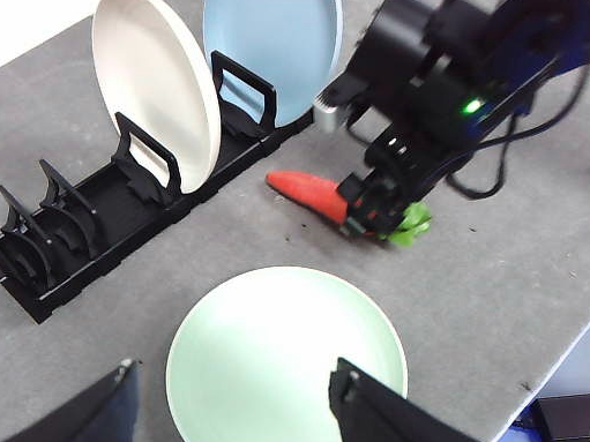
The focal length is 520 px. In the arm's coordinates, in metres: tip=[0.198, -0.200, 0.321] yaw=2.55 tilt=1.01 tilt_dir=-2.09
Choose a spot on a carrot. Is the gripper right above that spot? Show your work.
Carrot: at (310, 196)
Spot straight below the gripper: below the image
Error right in the image ≈ 0.048 m
Error up in the image ≈ 0.334 m
Image right, in the arm's axes = (cos(yaw), sin(yaw)) = (cos(2.55), sin(2.55)) = (-0.830, 0.558)
Image up, in the arm's axes = (-sin(yaw), cos(yaw)) = (-0.558, -0.830)
Move = error right · image right + error up · image up = 0.048 · (-0.830, 0.558) + 0.334 · (-0.558, -0.830) = (-0.226, -0.250) m
Target = tip + move = (0.198, -0.200) + (-0.226, -0.250) = (-0.028, -0.450) m
Distance to move = √((-0.226)² + (-0.250)²) = 0.337 m
Lined up (within 0.02 m)? 0.337 ≥ 0.02, so no
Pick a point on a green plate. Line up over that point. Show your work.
Green plate: at (288, 377)
Spot straight below the gripper: below the image
Error right in the image ≈ 0.011 m
Error up in the image ≈ 0.142 m
Image right, in the arm's axes = (cos(yaw), sin(yaw)) = (cos(2.55), sin(2.55)) = (-0.830, 0.558)
Image up, in the arm's axes = (-sin(yaw), cos(yaw)) = (-0.558, -0.830)
Move = error right · image right + error up · image up = 0.011 · (-0.830, 0.558) + 0.142 · (-0.558, -0.830) = (-0.088, -0.112) m
Target = tip + move = (0.198, -0.200) + (-0.088, -0.112) = (0.110, -0.312) m
Distance to move = √((-0.088)² + (-0.112)²) = 0.142 m
Lined up to begin with (within 0.02 m)? 0.142 ≥ 0.02, so no
